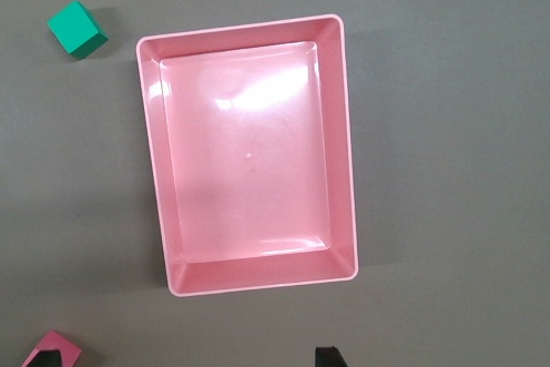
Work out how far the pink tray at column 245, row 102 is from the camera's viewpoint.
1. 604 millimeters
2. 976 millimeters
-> 1
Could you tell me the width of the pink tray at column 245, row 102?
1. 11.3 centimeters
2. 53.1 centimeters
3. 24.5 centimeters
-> 3
